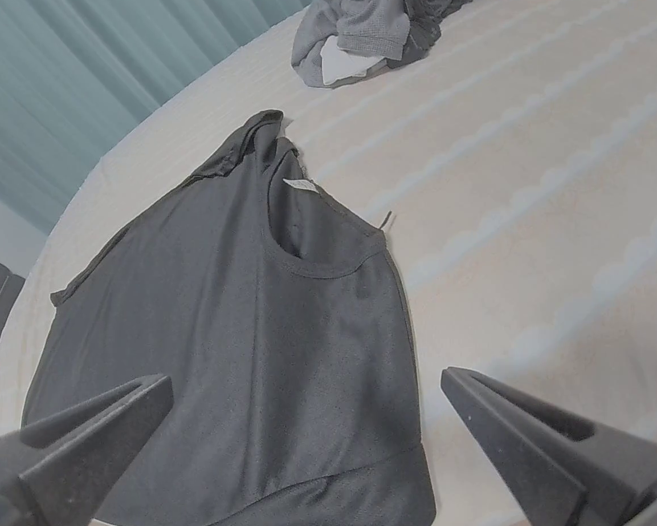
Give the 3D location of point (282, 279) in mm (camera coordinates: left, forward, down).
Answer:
(35, 230, 13)

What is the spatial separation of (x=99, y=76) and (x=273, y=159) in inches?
67.16

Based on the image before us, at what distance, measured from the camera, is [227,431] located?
0.184 metres

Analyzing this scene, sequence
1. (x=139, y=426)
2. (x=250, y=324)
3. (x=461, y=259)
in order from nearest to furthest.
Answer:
1. (x=139, y=426)
2. (x=461, y=259)
3. (x=250, y=324)

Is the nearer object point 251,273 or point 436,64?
point 251,273

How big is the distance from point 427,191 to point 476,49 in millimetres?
240

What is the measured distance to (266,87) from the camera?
523mm

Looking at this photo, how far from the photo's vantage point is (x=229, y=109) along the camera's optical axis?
0.559m

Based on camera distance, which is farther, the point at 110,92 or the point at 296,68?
the point at 110,92

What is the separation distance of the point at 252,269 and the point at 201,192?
19.9 centimetres

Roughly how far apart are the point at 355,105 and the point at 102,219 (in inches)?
25.14

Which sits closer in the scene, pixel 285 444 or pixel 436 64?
pixel 285 444

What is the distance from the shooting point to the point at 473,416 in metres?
0.082

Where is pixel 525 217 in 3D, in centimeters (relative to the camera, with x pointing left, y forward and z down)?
(-13.2, 17.6, -2.7)

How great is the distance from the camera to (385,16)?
0.957 ft

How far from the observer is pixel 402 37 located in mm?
308

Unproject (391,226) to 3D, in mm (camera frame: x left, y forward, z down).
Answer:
(-48, 223, -27)

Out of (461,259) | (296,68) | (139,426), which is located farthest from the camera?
(296,68)

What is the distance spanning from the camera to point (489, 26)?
30.6 cm

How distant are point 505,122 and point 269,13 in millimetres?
1518

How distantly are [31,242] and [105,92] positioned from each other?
1.522m

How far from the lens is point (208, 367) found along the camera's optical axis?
221 mm

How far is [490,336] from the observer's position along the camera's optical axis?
0.155 metres
